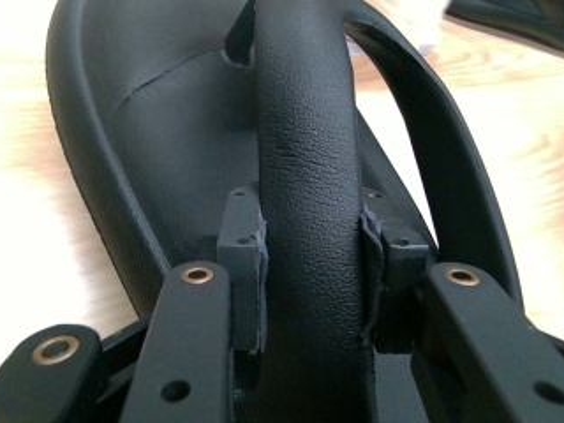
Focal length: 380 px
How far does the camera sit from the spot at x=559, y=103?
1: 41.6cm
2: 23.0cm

1

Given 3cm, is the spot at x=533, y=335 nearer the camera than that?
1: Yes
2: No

2

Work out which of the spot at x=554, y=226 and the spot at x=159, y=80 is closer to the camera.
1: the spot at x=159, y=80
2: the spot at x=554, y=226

1

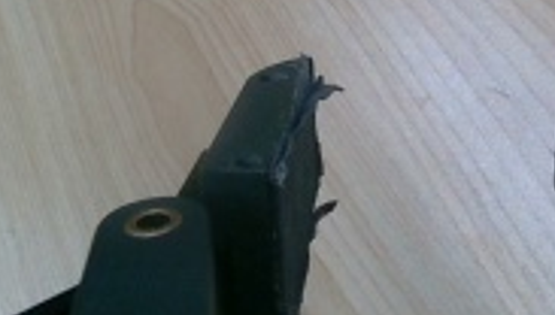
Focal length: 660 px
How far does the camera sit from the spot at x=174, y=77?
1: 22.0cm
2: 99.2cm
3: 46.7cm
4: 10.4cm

1

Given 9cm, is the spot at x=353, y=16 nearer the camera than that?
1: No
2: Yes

1

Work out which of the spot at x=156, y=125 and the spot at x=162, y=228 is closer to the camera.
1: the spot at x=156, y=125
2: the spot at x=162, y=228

2

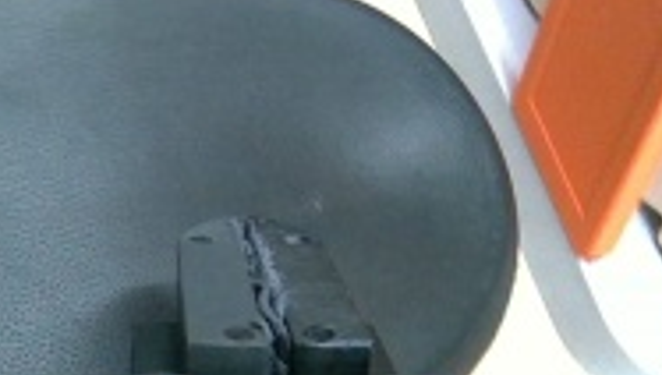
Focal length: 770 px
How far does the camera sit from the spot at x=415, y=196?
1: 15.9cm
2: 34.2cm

1

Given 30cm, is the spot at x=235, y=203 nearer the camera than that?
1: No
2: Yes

2

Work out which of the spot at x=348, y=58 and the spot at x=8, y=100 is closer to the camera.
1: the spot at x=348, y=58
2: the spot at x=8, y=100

2

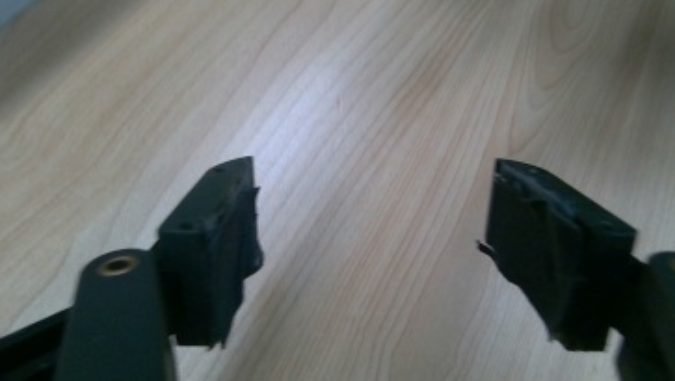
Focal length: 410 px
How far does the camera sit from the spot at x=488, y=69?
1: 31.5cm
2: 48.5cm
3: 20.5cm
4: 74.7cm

3

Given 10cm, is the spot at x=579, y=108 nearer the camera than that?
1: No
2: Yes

1

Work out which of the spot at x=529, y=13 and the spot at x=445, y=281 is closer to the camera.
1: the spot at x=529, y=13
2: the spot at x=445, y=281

2

